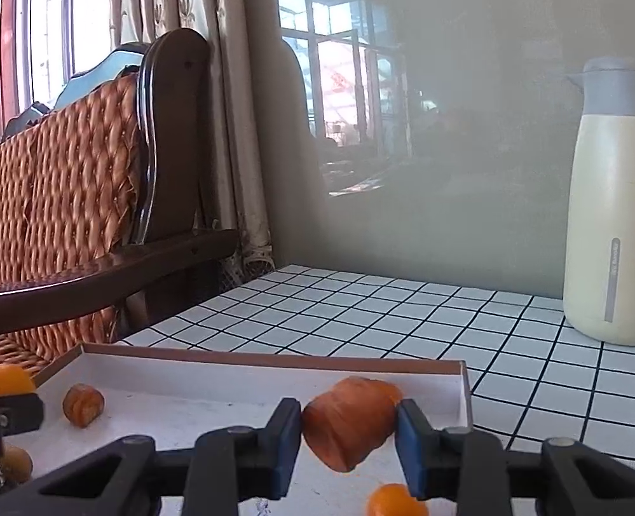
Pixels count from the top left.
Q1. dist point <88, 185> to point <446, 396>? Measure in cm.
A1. approx. 70.0 centimetres

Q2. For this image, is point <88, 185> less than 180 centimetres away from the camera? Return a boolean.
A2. true

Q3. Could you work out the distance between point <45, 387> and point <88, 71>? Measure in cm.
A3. approx. 77.9 centimetres

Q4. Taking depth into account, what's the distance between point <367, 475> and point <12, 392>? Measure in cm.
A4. approx. 21.0 centimetres

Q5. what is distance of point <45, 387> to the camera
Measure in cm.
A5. approx. 34.3 centimetres

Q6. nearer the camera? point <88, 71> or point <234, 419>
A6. point <234, 419>

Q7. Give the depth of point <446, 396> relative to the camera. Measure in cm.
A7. approx. 31.0 centimetres

